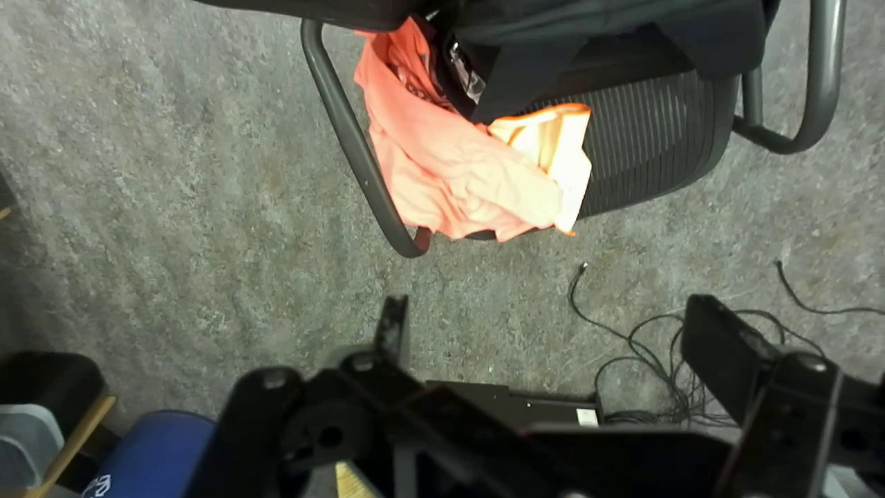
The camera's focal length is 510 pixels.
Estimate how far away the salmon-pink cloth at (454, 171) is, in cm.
87.4
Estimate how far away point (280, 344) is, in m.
1.80
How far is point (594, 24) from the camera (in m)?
0.40
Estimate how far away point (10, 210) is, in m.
1.56
